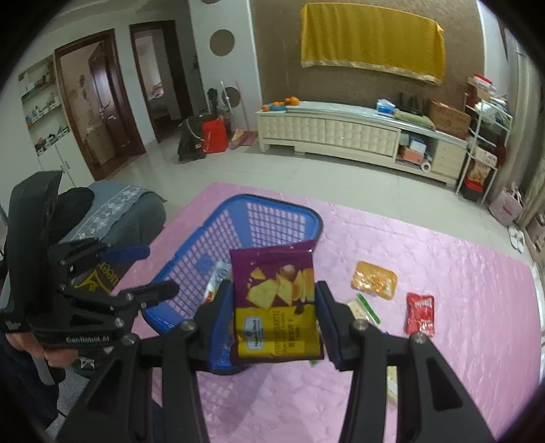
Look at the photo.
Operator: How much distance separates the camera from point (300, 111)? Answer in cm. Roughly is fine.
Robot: 135
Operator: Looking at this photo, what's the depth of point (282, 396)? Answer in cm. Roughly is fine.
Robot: 23
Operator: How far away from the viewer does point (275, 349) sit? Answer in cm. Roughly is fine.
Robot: 10
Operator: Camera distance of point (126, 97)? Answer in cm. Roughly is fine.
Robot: 170
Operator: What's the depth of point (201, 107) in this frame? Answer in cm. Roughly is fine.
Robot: 274
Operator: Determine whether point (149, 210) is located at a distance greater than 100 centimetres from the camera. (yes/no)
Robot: no
